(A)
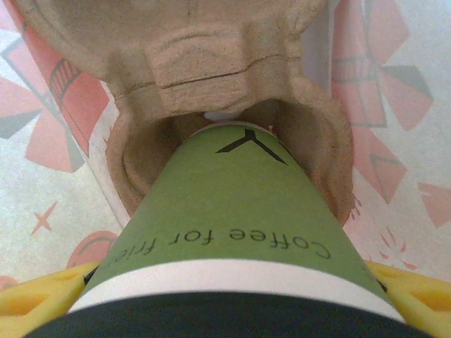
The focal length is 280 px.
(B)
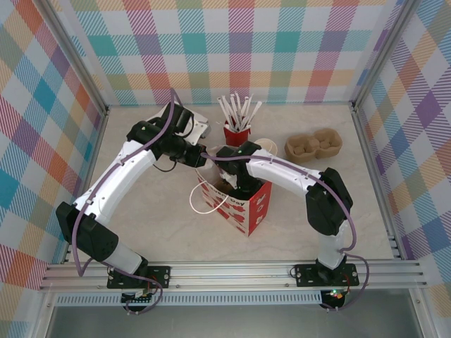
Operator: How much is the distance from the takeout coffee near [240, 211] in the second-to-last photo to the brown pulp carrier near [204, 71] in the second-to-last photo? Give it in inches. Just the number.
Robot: 2.1
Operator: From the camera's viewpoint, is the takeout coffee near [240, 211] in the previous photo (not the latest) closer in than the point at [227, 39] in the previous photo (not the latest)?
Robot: yes
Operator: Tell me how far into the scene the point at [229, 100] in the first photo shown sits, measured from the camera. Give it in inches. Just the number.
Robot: 3.9
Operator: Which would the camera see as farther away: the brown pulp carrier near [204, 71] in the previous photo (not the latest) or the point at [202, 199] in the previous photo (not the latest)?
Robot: brown pulp carrier near [204, 71] in the previous photo (not the latest)
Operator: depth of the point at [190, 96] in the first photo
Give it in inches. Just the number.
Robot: 3.9
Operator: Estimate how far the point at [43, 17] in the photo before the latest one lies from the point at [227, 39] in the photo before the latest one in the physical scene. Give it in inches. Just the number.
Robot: 2.3
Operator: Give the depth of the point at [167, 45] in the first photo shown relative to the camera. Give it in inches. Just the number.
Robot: 3.5
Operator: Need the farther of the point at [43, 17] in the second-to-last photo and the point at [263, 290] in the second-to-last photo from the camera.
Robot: point at [43, 17] in the second-to-last photo
